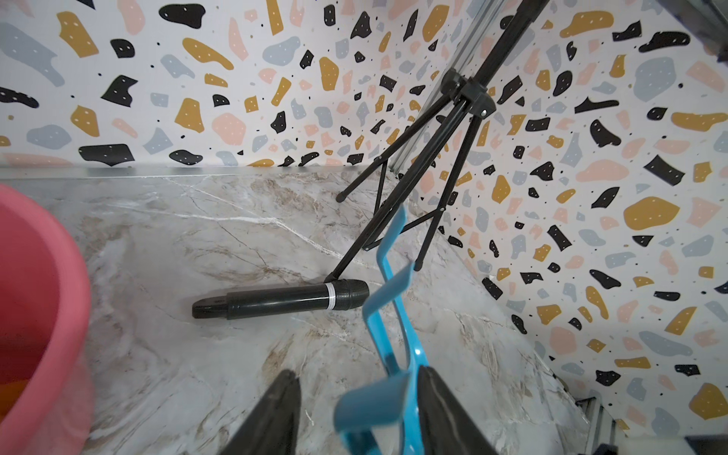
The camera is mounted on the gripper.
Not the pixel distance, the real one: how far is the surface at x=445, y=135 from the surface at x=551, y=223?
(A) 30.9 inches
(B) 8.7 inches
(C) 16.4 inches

(C)

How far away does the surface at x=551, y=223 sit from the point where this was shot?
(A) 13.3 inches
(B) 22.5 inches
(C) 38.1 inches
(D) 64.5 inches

(B)

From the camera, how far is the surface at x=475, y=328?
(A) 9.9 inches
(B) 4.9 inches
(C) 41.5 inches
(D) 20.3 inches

(D)

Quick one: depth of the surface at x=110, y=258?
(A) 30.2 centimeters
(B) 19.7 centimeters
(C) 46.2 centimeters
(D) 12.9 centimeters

(A)

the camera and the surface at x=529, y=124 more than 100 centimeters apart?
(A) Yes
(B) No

(B)

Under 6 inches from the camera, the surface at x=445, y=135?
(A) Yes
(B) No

(B)

